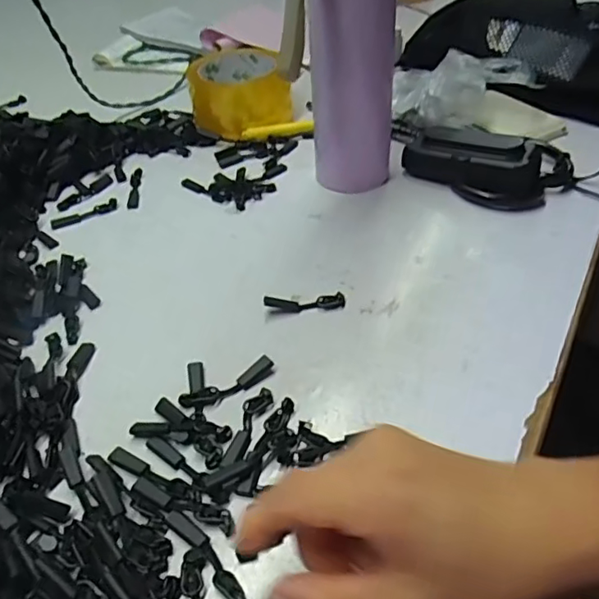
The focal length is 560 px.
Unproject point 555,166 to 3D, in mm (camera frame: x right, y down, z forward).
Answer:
(217, -113, 474)

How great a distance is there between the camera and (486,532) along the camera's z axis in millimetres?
187

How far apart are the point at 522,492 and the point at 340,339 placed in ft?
0.535

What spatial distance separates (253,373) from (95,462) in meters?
0.098

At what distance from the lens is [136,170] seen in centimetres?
51.3

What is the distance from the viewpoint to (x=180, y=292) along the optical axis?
15.84 inches

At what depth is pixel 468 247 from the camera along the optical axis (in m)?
0.412

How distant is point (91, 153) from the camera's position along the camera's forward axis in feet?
1.712

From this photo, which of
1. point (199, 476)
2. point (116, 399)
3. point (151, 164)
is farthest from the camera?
point (151, 164)

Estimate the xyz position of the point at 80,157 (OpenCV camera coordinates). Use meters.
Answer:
(-0.203, -0.131, 0.516)

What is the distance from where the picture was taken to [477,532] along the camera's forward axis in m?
0.186

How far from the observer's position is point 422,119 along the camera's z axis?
524mm

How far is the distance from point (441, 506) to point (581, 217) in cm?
33.1

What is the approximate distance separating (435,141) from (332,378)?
240mm

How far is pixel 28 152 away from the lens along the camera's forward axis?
0.485 meters

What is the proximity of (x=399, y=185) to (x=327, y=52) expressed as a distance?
0.126 m

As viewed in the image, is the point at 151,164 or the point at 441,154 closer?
the point at 441,154

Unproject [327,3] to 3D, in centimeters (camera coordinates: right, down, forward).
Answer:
(1.9, -20.2, 38.2)

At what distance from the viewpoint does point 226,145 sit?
0.541 m

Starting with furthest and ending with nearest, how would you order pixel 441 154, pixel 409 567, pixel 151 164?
pixel 151 164 > pixel 441 154 > pixel 409 567

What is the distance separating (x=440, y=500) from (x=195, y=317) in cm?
23.4

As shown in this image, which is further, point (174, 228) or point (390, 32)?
point (174, 228)

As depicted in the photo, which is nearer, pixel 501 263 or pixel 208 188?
pixel 501 263
